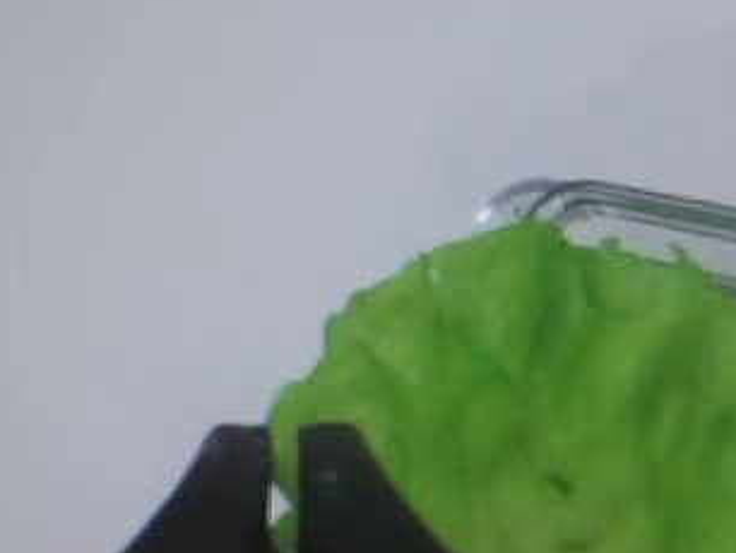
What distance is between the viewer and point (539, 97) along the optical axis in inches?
10.96

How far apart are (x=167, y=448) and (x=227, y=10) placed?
136 mm

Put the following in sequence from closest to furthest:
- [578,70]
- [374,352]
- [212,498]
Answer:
[212,498]
[374,352]
[578,70]

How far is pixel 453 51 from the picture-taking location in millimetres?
298

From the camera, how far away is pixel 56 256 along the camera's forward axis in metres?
0.338

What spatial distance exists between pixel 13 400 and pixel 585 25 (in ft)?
0.593

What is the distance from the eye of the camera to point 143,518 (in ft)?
0.925

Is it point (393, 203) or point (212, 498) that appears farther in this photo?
point (393, 203)

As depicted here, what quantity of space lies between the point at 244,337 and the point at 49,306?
2.85 inches

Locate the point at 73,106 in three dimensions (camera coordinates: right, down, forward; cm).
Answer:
(-9.3, -5.3, 36.4)

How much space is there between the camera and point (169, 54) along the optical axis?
1.156 ft

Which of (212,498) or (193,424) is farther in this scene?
(193,424)

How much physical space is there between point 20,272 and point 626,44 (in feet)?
0.601

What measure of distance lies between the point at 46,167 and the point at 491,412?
0.783 feet

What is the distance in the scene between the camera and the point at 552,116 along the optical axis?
0.901ft

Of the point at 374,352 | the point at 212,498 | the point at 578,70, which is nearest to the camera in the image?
the point at 212,498

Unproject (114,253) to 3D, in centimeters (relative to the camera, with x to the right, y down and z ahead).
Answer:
(-7.1, -0.6, 32.6)

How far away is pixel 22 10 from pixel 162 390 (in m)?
0.174

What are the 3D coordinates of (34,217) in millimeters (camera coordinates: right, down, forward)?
(-101, -18, 350)

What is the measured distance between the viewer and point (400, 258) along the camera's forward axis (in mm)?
278

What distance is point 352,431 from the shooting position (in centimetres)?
11.8

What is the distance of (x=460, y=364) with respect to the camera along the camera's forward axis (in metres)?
0.156
